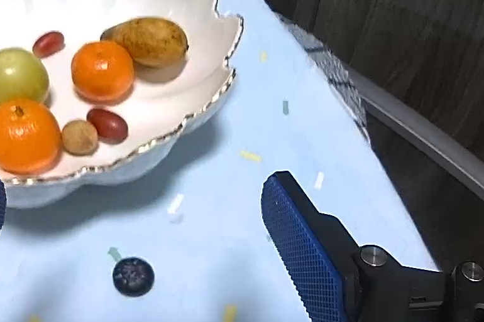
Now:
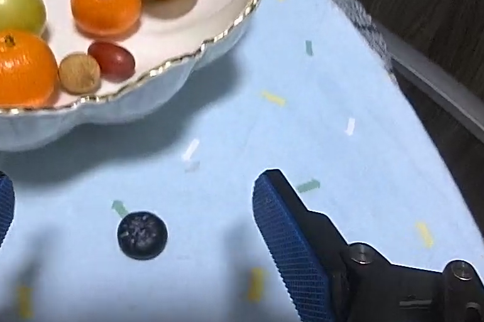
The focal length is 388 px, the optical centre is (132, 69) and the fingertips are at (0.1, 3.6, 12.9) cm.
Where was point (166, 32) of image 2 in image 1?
[156, 97]
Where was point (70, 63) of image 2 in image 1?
[71, 129]
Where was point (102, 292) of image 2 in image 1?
out of view
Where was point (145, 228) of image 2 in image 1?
[135, 271]
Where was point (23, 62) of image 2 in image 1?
[31, 130]
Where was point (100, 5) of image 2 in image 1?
[97, 75]
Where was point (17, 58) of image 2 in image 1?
[26, 127]
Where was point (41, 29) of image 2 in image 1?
[45, 95]
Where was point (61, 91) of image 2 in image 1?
[64, 152]
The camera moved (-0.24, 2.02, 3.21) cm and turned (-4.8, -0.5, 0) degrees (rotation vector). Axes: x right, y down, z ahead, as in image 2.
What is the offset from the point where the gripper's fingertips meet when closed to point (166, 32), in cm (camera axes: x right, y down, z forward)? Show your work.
In image 1: (156, 97)
Lens distortion: small
With the camera's turn undone = (156, 97) rotated by (4.8, 0.5, 0) degrees = (159, 64)
Parallax in y = 64 - 32 = 32 px
Pixels from centre = 64 - 69 = -5 px
Depth = (focal length · move down - pixels from centre · move ahead) / parallax = (388 · 2.02 - (-5) · 3.21) / 32 = (783.76 - (-16.05)) / 32 = 799.81 / 32 = 25.0 cm
Right of the camera = (x - centre x) · depth / focal length = (166 - 132) · 25.0 / 388 = 2.2 cm
Down from the camera = (y - centre y) · depth / focal length = (32 - 69) · 25.0 / 388 = -2.4 cm
From the fingertips = (right, down, depth) - fingertips = (2.2, -2.4, 25.0) - (0.1, 3.6, 12.9) = (2.1, -6.0, 12.1) cm
Would the fingertips close on that exact spot? no
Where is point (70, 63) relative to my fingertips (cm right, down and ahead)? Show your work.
In image 1: (71, 129)
Lens distortion: small
With the camera's turn undone = (71, 129) rotated by (4.8, 0.5, 0) degrees = (75, 96)
Parallax in y = 96 - 63 = 33 px
Pixels from centre = 96 - 69 = 27 px
Depth = (focal length · move down - pixels from centre · move ahead) / parallax = (388 · 2.02 - 27 · 3.21) / 33 = (783.76 - 86.67) / 33 = 697.09 / 33 = 21.1 cm
Right of the camera = (x - centre x) · depth / focal length = (70 - 132) · 21.1 / 388 = -3.4 cm
Down from the camera = (y - centre y) · depth / focal length = (63 - 69) · 21.1 / 388 = -0.3 cm
From the fingertips = (right, down, depth) - fingertips = (-3.4, -0.3, 21.1) - (0.1, 3.6, 12.9) = (-3.5, -3.9, 8.2) cm
Would the fingertips close on that exact spot? no
